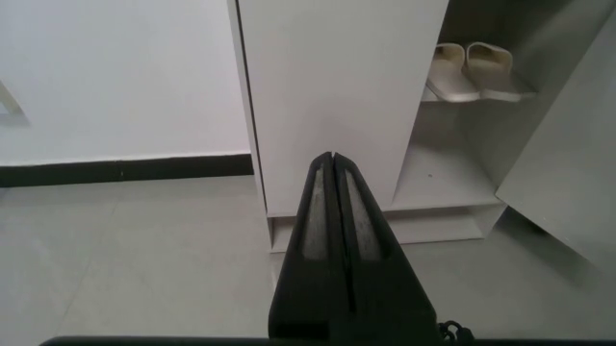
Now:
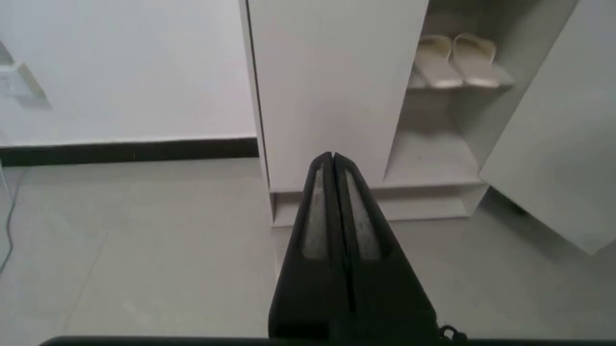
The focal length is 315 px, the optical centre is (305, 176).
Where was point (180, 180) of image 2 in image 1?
[171, 200]
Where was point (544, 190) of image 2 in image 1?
[573, 215]
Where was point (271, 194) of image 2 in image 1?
[269, 218]
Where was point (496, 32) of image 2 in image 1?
[512, 40]
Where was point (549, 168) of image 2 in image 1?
[579, 191]
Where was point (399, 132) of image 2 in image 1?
[411, 146]
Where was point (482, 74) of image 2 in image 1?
[500, 86]
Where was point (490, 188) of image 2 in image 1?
[507, 208]
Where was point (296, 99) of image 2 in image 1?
[295, 118]
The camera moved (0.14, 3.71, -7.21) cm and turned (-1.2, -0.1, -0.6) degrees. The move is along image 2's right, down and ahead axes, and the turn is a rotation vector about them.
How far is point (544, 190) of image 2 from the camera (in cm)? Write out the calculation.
Match in image 1: (573, 215)
Lens distortion: small
Without the rotation = (573, 215) rotated by (1.2, 0.1, 0.6) degrees = (573, 211)
Disparity in x = 573 - 544 = 29 px
Pixels from centre = 573 - 305 = 268 px
Depth = (focal length * move right - pixels from centre * move ahead) / disparity = (315 * 0.14 - 268 * (-7.21)) / 29 = (44.1 - (-1932.28)) / 29 = 1976.38 / 29 = 68.2 cm
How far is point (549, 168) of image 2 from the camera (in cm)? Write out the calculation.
Match in image 1: (579, 191)
Lens distortion: small
Without the rotation = (579, 191) rotated by (1.2, 0.1, 0.6) degrees = (580, 187)
Disparity in x = 580 - 549 = 31 px
Pixels from centre = 580 - 305 = 275 px
Depth = (focal length * move right - pixels from centre * move ahead) / disparity = (315 * 0.14 - 275 * (-7.21)) / 31 = (44.1 - (-1982.75)) / 31 = 2026.85 / 31 = 65.4 cm
